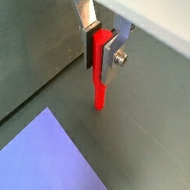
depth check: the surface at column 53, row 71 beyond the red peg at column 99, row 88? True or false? true
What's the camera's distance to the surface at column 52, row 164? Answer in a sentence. The surface at column 52, row 164 sits about 11.2cm away.
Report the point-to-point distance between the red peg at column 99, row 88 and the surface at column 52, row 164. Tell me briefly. ~9.7cm
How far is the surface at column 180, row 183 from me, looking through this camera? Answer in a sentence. I'd estimate 15.4cm.
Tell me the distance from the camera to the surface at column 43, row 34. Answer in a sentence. The camera is 21.9cm from the surface at column 43, row 34.
